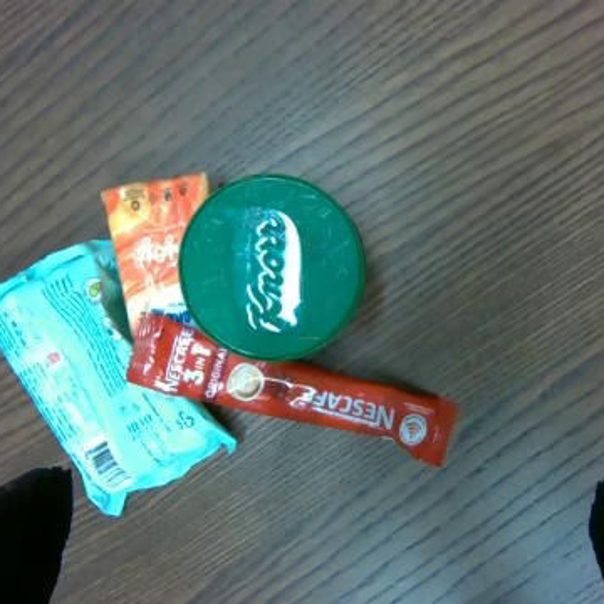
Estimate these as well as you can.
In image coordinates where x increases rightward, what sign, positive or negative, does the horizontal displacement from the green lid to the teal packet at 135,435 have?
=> negative
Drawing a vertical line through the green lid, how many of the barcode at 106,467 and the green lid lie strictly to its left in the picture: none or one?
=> one
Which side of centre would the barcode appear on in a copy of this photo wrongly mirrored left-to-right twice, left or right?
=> left
